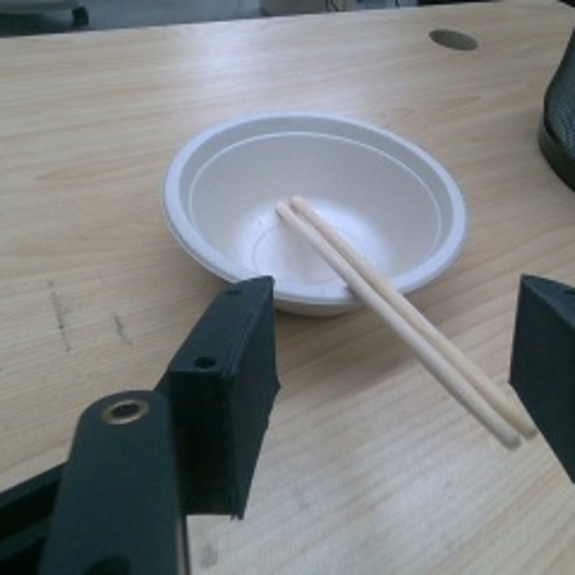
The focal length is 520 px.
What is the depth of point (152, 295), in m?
0.231
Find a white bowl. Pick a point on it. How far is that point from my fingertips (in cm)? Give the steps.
Where the fingertips would meet: at (387, 321), depth ≈ 11.4 cm
White bowl: at (231, 195), depth ≈ 24.7 cm
Forward = object depth - fingertip depth = 24.7 - 11.4 = 13.3 cm
Right of the fingertips ≈ -6.3 cm
Down from the fingertips ≈ -5.1 cm
Total distance = sqrt(forward^2 + right^2 + down^2) = sqrt(13.3^2 + (-6.3)^2 + (-5.1)^2) = 15.6 cm
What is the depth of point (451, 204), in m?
0.237
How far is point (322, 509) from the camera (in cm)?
17.8
